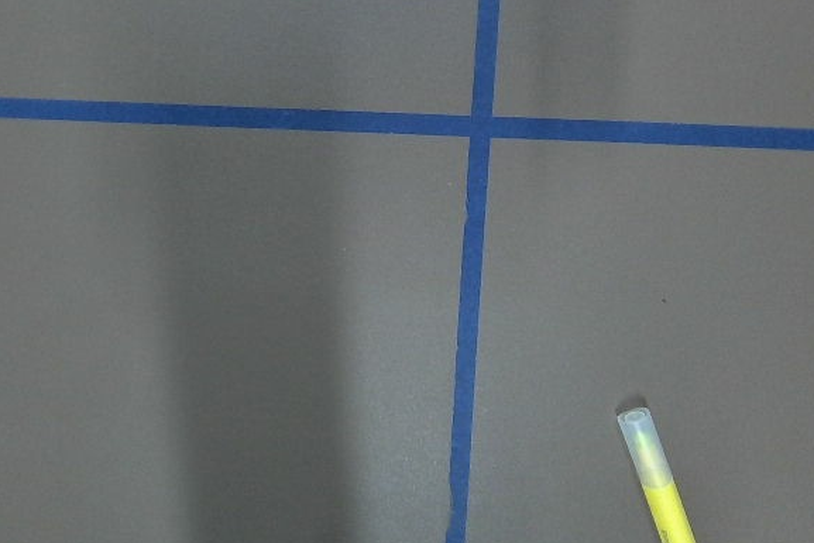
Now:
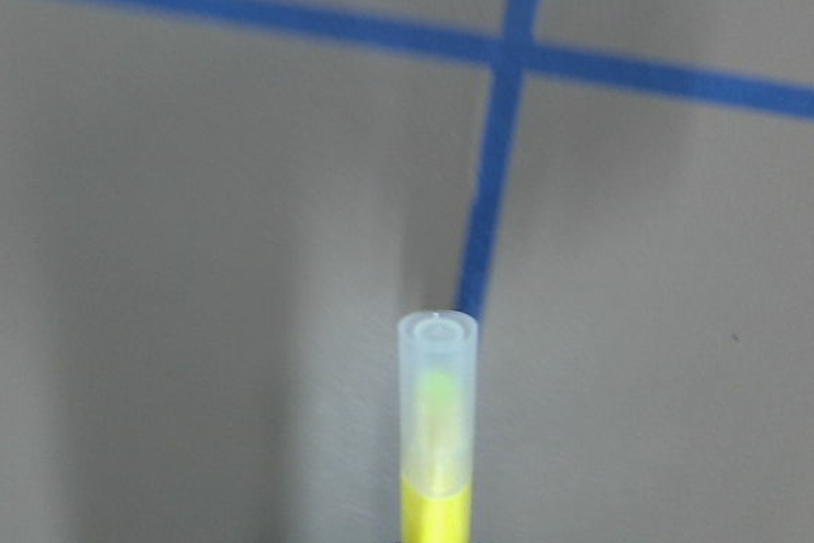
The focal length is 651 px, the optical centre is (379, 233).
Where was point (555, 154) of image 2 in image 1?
[518, 189]
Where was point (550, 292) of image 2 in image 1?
[528, 286]
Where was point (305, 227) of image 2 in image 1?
[353, 255]
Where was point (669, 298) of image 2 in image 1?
[612, 282]
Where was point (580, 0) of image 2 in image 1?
[522, 88]
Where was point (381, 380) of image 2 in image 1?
[415, 360]
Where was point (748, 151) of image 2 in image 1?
[651, 175]
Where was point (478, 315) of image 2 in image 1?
[479, 306]
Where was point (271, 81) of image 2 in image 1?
[323, 159]
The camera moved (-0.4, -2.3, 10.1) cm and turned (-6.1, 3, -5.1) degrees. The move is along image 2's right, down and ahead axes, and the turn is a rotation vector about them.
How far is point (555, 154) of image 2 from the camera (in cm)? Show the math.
In image 1: (518, 189)
Lens distortion: small
With the camera's turn undone = (518, 189) rotated by (6.1, -3, 5.1) degrees = (491, 131)
Disparity in x = 491 − 555 = -64 px
Pixels from centre = 491 − 379 = 112 px
Depth = (focal length × move right − pixels from centre × move ahead) / disparity = (651 × (-0.4) − 112 × 10.1) / (-64) = (-260.4 − 1131.2) / (-64) = -1391.6 / (-64) = 21.7 cm
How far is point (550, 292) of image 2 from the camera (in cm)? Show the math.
In image 1: (528, 286)
Lens distortion: small
With the camera's turn undone = (528, 286) rotated by (6.1, -3, 5.1) degrees = (490, 228)
Disparity in y = 228 − 292 = -64 px
Pixels from centre = 228 − 233 = -5 px
Depth = (focal length × move down − pixels from centre × move ahead) / disparity = (651 × (-2.3) − (-5) × 10.1) / (-64) = (-1497.3 − (-50.5)) / (-64) = -1446.8 / (-64) = 22.6 cm
